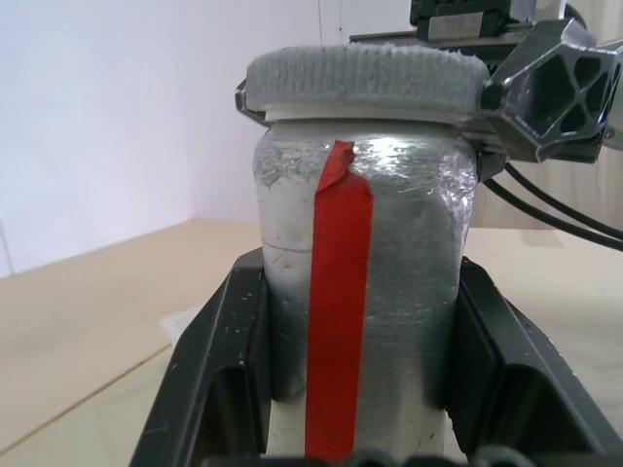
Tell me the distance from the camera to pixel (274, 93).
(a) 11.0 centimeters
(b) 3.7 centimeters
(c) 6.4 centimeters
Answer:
(c) 6.4 centimeters
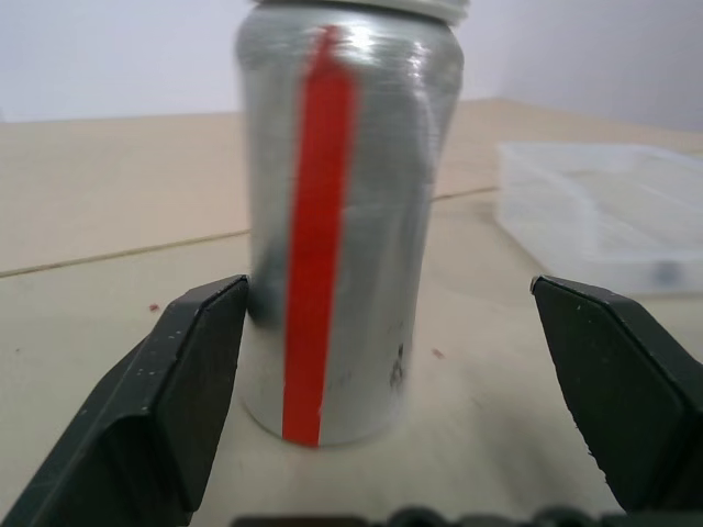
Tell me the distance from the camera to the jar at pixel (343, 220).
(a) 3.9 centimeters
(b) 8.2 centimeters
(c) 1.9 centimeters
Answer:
(b) 8.2 centimeters
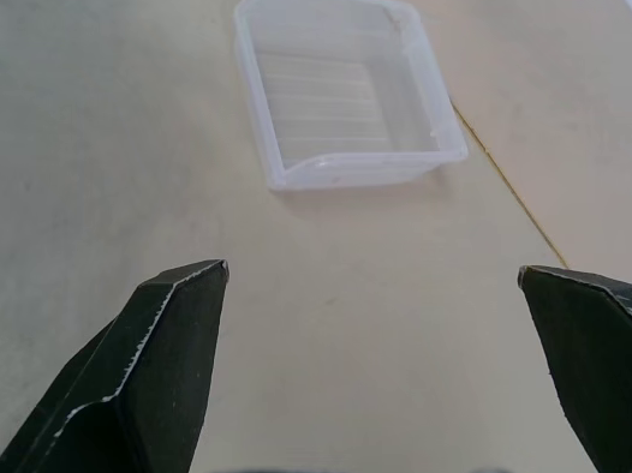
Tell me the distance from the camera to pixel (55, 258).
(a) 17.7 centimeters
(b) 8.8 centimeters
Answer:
(a) 17.7 centimeters
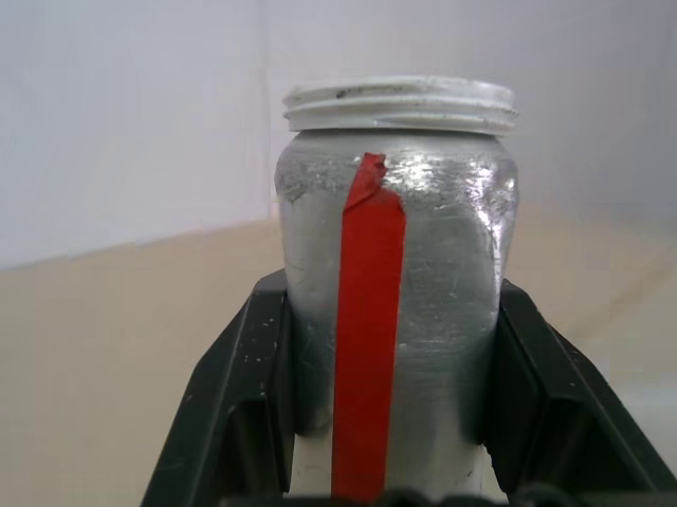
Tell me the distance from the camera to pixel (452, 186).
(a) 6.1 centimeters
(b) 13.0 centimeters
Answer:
(a) 6.1 centimeters
